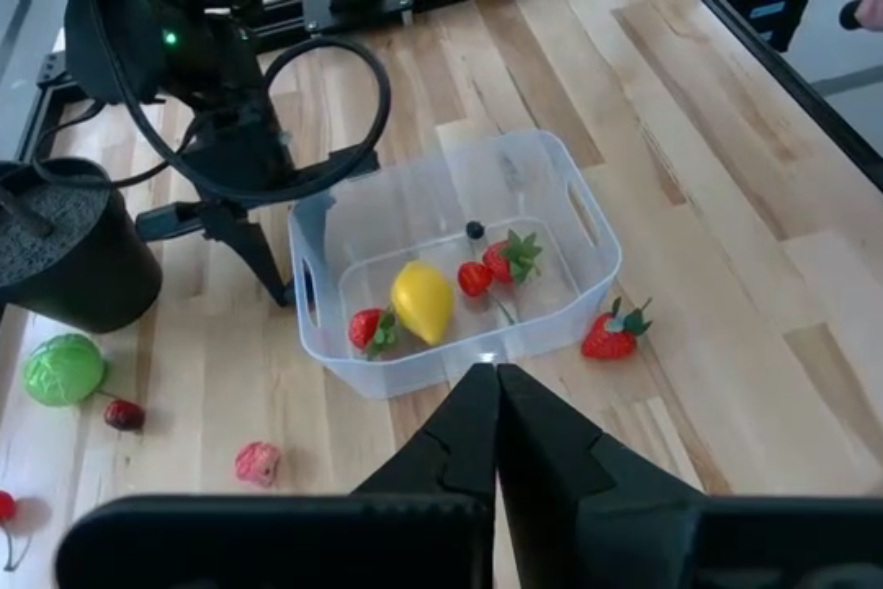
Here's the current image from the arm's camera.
### Sweeping your eyes across the image from left to right, which do you reach first, the green vegetable at (x=61, y=368) or the strawberry at (x=615, y=332)?
1. the green vegetable 2. the strawberry
1

### If the image were rotated 90 degrees counterclockwise, would the tiny dark berry at (x=476, y=233) be below or above the strawberry at (x=615, y=332)?
1. below 2. above
1

### Were this image turned on its side counterclockwise, would the green vegetable at (x=61, y=368) be shown above or below the tiny dark berry at (x=476, y=233)?
1. above 2. below
2

